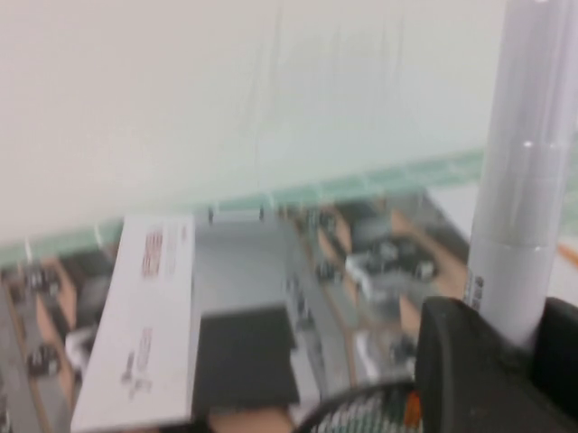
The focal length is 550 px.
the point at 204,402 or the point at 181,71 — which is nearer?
the point at 204,402

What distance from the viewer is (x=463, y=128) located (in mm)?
644

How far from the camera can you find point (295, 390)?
12.90 inches

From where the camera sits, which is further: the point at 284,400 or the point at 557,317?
the point at 284,400

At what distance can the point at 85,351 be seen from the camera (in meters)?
0.36

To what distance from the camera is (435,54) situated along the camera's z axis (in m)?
0.58

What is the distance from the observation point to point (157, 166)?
0.51 m

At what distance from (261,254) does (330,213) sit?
0.10 meters

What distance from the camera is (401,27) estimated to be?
0.55 meters

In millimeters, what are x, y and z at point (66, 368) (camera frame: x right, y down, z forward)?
(-141, 92, 348)

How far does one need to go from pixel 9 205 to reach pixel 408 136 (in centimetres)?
40.7

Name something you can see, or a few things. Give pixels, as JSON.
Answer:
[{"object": "pen", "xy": [524, 180]}]

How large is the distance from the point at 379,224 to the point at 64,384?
29.7 centimetres

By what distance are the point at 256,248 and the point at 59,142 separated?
0.19 metres

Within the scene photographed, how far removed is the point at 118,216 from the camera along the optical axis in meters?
0.52

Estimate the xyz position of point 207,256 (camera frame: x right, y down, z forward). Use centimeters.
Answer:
(-7.0, 2.9, 46.0)

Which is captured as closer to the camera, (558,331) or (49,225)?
(558,331)

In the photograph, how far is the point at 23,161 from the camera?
45.7 centimetres
